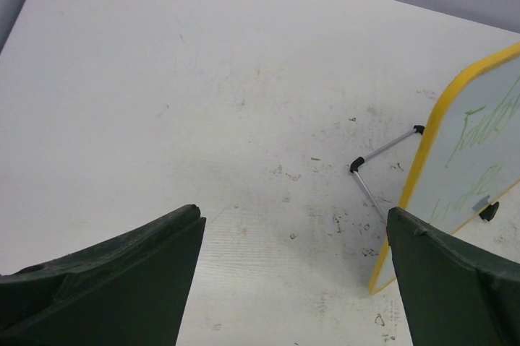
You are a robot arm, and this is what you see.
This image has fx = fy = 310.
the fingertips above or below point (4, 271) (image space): Above.
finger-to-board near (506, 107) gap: 18.0 centimeters.
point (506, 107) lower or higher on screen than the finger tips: Higher.
